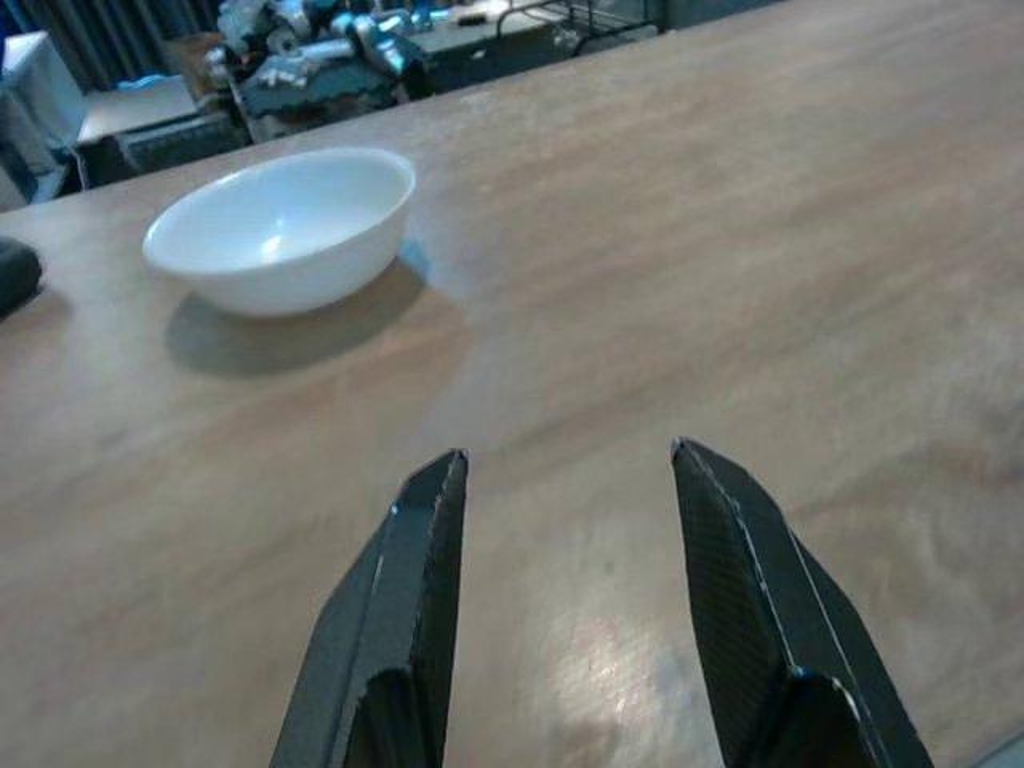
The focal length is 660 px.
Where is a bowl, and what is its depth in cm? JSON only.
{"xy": [284, 226], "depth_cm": 42.1}
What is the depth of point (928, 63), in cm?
53.2
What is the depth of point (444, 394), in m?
0.291
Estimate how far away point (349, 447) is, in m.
0.274
